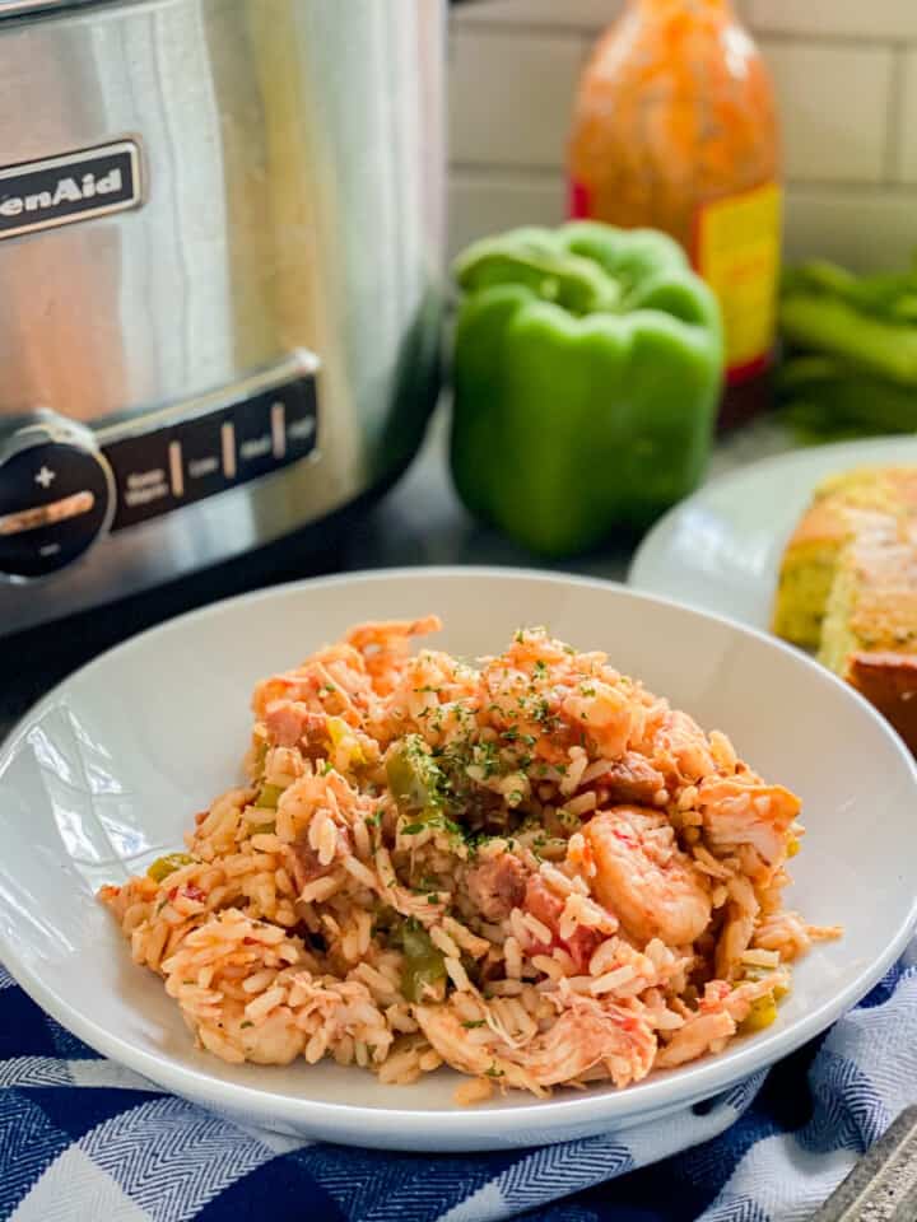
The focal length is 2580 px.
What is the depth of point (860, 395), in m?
0.948
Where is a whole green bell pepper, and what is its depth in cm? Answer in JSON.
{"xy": [581, 382], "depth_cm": 82.8}
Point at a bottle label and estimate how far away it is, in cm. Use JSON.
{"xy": [741, 271], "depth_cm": 92.8}
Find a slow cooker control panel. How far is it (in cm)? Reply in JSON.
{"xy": [213, 449], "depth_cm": 72.2}
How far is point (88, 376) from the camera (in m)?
0.685
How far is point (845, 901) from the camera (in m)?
0.626
